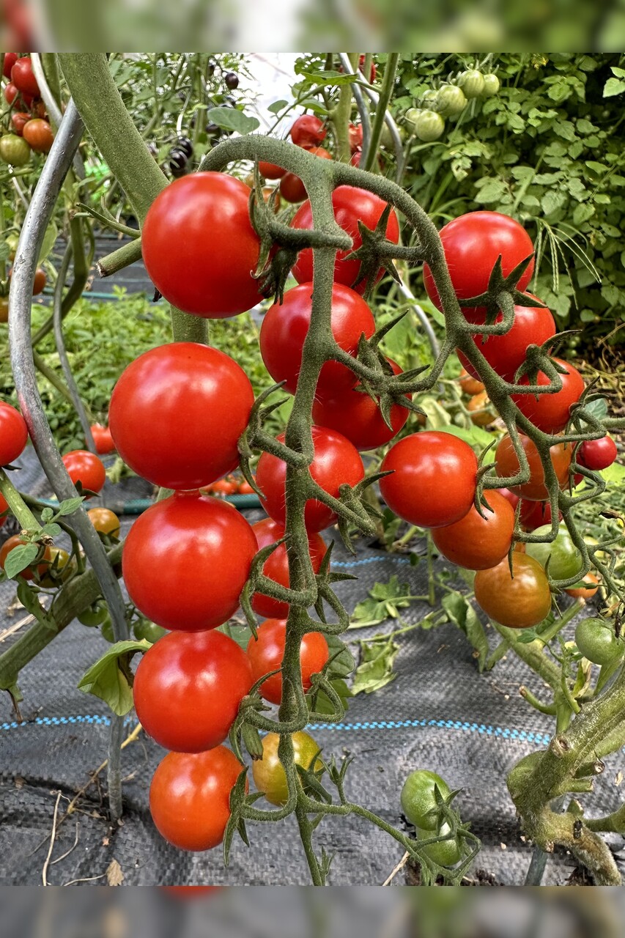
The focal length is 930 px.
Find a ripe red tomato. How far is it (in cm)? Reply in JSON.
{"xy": [180, 414], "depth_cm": 19.2}
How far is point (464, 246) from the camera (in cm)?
22.0
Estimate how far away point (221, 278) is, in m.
0.19
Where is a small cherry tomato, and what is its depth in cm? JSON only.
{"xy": [193, 796], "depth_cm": 23.8}
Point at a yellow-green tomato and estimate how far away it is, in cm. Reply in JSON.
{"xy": [274, 766], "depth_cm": 28.4}
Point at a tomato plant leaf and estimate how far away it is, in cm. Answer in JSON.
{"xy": [113, 676], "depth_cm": 28.7}
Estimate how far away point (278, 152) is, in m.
0.19
